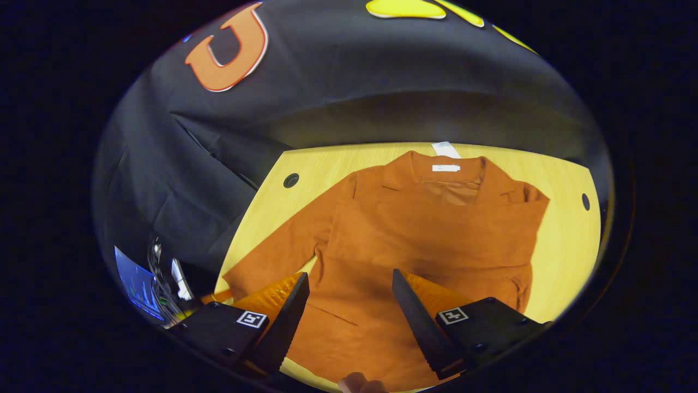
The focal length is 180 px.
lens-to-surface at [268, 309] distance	7.8 cm.
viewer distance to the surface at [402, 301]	11.1 cm.
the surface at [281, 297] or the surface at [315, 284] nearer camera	The surface at [281, 297].
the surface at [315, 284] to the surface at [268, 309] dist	23.5 cm.
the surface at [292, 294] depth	10.2 cm.
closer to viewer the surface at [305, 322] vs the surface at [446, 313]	The surface at [446, 313].
